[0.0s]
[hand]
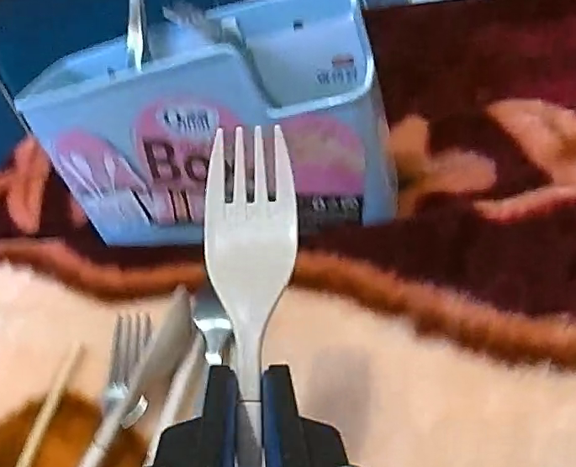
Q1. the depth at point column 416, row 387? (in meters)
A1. 0.181

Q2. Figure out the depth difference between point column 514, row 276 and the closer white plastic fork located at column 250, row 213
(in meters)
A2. 0.057

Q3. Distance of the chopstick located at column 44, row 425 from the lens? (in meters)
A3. 0.211

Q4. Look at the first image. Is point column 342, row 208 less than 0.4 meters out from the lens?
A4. yep

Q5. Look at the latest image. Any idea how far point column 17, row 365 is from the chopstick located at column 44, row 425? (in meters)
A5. 0.054

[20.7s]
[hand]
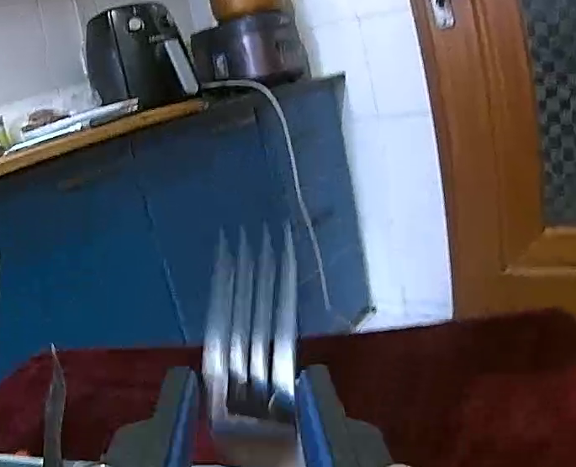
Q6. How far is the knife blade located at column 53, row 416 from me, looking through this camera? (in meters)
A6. 0.177

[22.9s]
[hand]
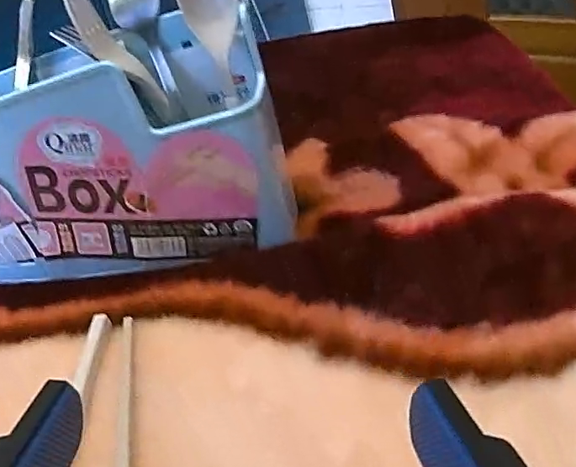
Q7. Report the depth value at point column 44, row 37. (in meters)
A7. 0.815

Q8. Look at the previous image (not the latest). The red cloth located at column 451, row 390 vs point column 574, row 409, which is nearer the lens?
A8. point column 574, row 409

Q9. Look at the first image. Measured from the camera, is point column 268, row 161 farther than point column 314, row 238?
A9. nope

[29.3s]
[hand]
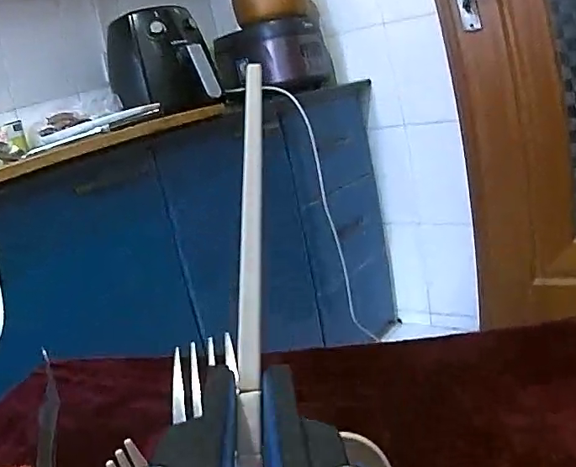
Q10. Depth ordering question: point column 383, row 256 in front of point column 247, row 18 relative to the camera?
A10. nope

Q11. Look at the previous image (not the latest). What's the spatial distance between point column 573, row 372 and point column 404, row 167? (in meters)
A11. 0.154

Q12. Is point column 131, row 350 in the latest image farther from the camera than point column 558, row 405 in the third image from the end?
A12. yep

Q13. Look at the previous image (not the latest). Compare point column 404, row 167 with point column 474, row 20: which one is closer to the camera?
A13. point column 404, row 167

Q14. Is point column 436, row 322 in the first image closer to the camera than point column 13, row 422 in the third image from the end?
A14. yep

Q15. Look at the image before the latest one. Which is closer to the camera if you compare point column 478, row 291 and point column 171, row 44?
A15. point column 478, row 291

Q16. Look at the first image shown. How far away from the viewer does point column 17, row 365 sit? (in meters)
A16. 0.248

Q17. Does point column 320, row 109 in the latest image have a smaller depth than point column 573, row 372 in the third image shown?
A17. nope

